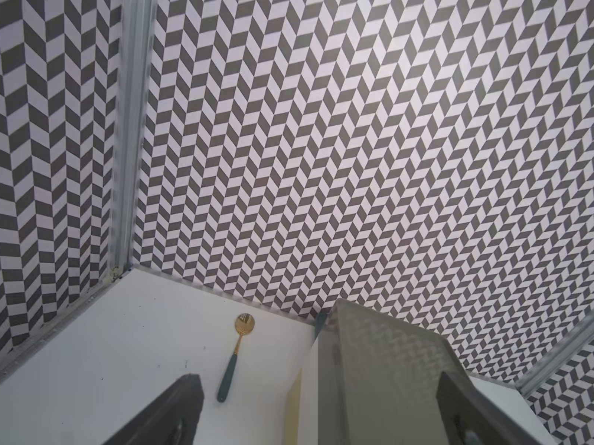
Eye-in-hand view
- distance from camera to point column 200, row 156: 20 in.
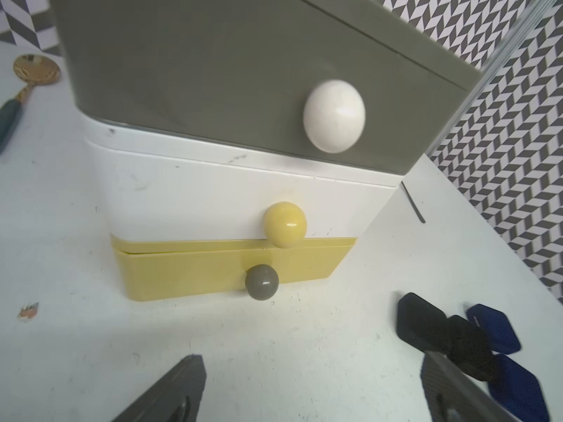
- distance from camera to point column 329, row 356: 9 in.
